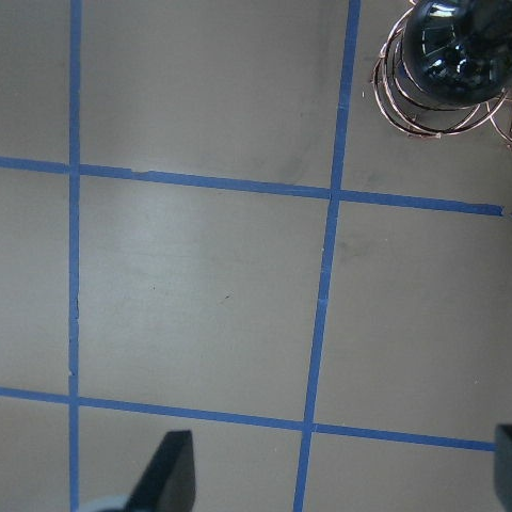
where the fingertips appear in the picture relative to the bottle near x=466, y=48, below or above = below
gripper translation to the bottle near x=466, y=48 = right: 7.2 centimeters, up: 15.7 centimeters, forward: 10.8 centimeters
